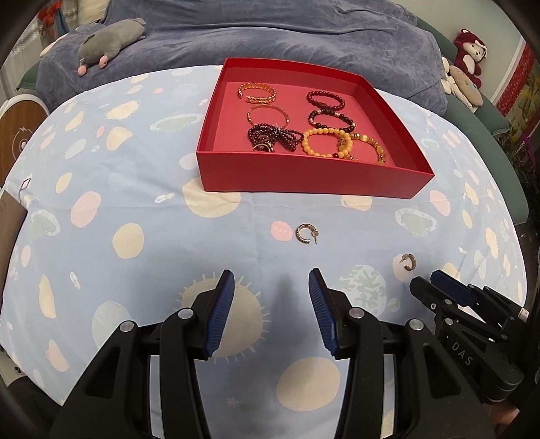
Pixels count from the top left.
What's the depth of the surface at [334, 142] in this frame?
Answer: Approx. 245mm.
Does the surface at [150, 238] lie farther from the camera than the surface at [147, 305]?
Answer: Yep.
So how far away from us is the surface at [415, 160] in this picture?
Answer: Approx. 203mm.
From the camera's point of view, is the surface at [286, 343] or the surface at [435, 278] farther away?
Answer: The surface at [435, 278].
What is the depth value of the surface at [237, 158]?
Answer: Approx. 151mm.
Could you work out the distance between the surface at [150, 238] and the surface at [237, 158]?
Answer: Approx. 100mm.
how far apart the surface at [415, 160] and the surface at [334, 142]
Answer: Approx. 108mm.
